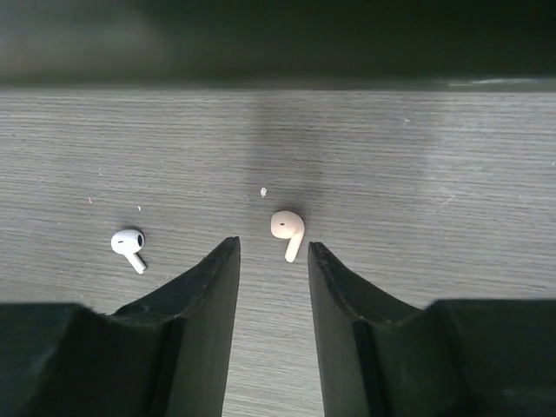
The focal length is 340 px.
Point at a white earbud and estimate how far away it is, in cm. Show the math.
Position in the image: (287, 225)
Edges: (274, 236), (302, 236)
Apparent span = 302 - 274 = 28 px
Physical span ≈ 1.5 cm
Depth = focal length · physical span / apparent span = 340 · 1.5 / 28 = 18.2 cm
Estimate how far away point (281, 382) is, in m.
0.235
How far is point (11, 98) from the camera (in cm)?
19.7
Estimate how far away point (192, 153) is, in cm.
18.8
